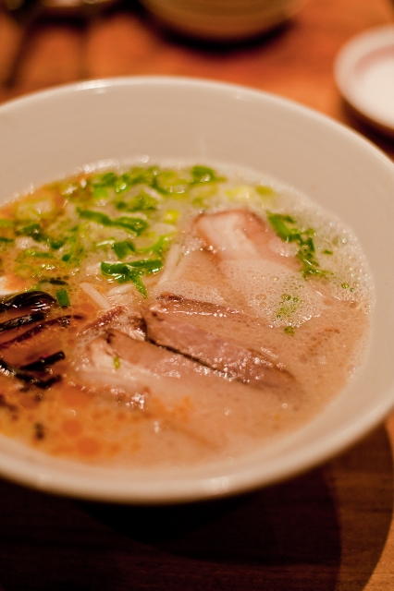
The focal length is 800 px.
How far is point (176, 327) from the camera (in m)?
0.322
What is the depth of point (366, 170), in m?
0.356
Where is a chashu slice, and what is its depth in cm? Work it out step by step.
Pixel: (213, 343)
Opposite edges: (148, 307), (292, 387)
Apparent size = sqrt((292 - 148)^2 + (387 - 307)^2) = 165 px
Actual size: about 6.5 cm
Distance from the camera = focal length * actual size / apparent size = 800 * 6.5 / 165 = 31.5 cm
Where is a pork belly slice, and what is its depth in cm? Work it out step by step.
Pixel: (160, 388)
Opposite edges: (79, 351), (254, 414)
Apparent size = sqrt((254 - 79)^2 + (414 - 351)^2) = 186 px
Actual size: about 7.2 cm
Distance from the camera = focal length * actual size / apparent size = 800 * 7.2 / 186 = 31.0 cm
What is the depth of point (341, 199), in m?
0.376
